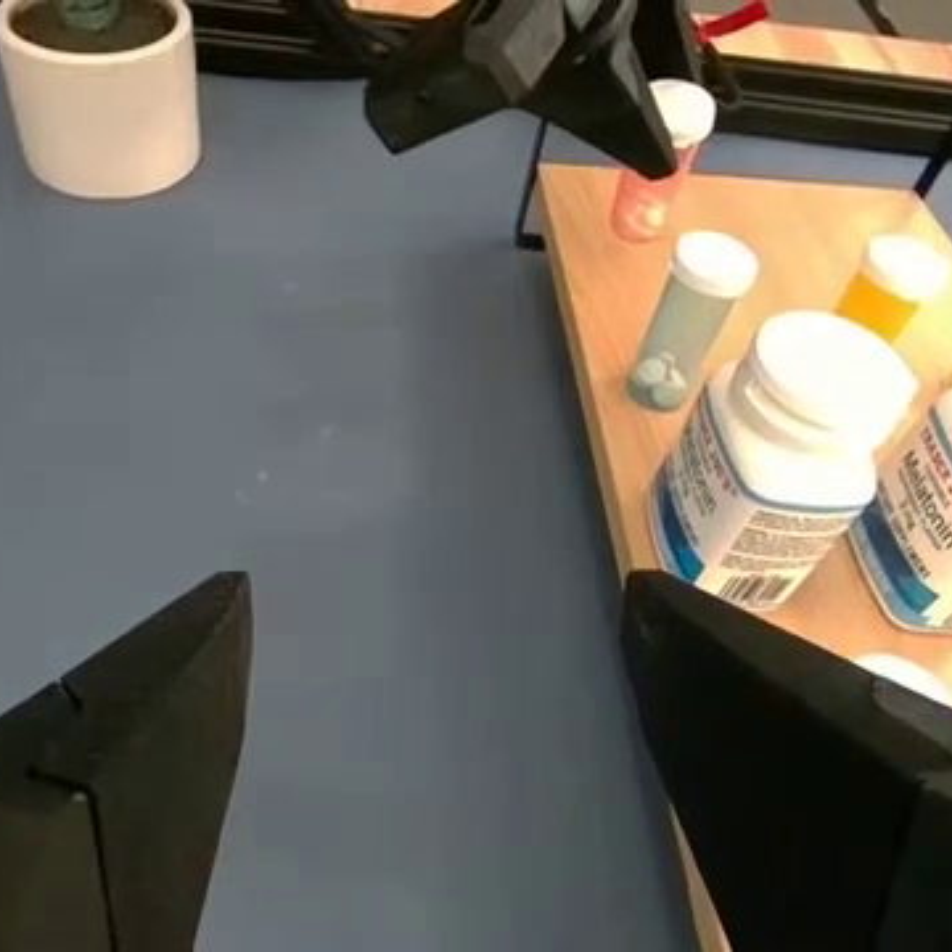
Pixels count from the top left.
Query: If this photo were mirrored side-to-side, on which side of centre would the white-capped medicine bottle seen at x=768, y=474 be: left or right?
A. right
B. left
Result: B
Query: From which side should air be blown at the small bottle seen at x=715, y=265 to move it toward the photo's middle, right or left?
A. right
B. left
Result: A
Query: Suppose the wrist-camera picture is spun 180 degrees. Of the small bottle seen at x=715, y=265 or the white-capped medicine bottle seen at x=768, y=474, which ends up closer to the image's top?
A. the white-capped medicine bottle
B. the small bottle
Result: A
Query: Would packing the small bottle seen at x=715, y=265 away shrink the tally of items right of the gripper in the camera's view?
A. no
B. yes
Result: B
